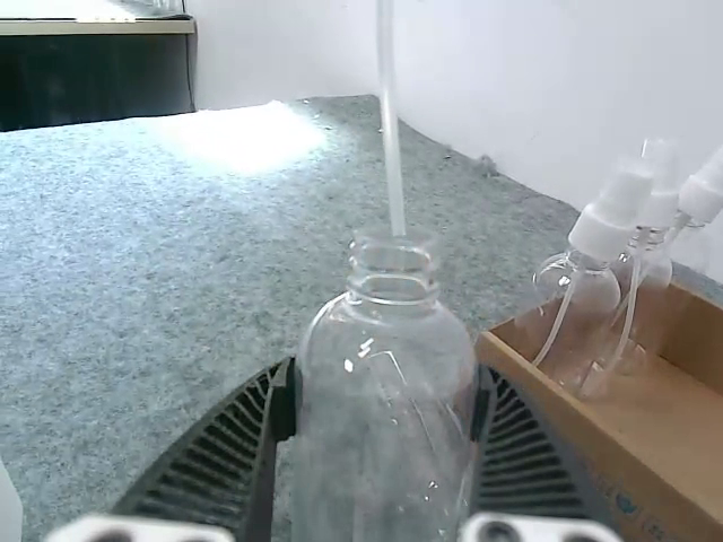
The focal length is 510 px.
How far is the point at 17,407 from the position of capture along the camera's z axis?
256mm

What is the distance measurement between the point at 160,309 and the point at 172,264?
0.047 m

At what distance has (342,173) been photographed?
52.3 cm

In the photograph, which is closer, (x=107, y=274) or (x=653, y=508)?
(x=653, y=508)

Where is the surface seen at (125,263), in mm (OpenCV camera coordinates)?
(-172, -6, 359)

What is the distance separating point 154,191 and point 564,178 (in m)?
0.427

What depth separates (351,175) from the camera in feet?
1.707

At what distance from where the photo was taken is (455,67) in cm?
65.1

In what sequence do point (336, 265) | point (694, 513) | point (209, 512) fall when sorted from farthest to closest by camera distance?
point (336, 265), point (694, 513), point (209, 512)

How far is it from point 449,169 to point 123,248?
0.367m

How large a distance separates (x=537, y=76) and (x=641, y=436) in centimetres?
41.6

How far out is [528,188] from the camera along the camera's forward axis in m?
0.599

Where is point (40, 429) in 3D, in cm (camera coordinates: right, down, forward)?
(-16.0, 7.6, 24.6)

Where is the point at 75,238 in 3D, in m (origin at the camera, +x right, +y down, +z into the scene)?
(-0.220, -0.025, 0.379)

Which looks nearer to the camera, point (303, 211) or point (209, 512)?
point (209, 512)

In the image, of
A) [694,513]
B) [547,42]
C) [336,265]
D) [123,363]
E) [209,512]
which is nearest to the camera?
[209,512]

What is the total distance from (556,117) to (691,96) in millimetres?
136

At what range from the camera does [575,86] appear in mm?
535

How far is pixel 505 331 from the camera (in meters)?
0.273

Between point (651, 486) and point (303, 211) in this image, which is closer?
point (651, 486)

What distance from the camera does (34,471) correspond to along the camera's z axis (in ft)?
0.752

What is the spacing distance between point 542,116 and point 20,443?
0.552 m

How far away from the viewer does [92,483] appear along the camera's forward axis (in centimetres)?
22.3
